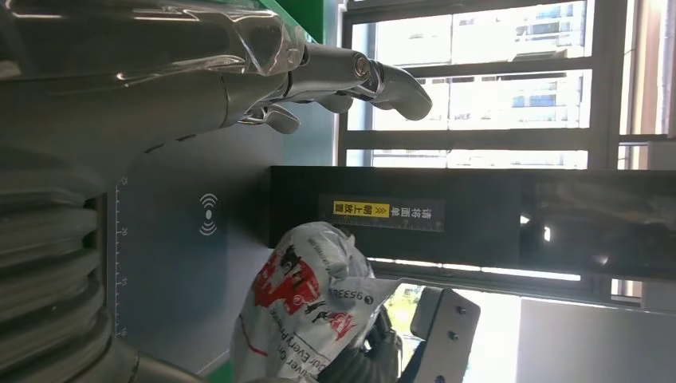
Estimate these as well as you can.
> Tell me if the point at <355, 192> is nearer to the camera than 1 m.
Yes.
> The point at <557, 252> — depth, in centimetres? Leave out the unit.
47.2
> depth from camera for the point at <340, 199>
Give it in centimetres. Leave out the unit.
57.7
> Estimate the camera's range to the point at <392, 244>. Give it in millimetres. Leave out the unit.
546
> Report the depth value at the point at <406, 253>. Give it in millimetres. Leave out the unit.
539
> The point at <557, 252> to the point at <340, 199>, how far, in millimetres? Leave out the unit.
325
